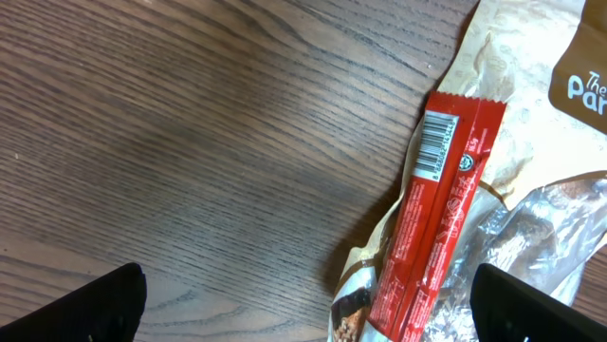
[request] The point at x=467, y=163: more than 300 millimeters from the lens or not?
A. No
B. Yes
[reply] A. No
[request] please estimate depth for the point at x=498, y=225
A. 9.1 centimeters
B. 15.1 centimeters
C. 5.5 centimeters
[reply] B. 15.1 centimeters
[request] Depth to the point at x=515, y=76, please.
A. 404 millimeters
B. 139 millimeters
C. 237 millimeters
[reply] B. 139 millimeters
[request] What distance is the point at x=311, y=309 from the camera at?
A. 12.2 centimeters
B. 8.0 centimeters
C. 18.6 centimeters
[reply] C. 18.6 centimeters
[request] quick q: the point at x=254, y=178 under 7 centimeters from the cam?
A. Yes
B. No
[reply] B. No
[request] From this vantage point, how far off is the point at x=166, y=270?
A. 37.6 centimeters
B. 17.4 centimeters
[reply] B. 17.4 centimeters
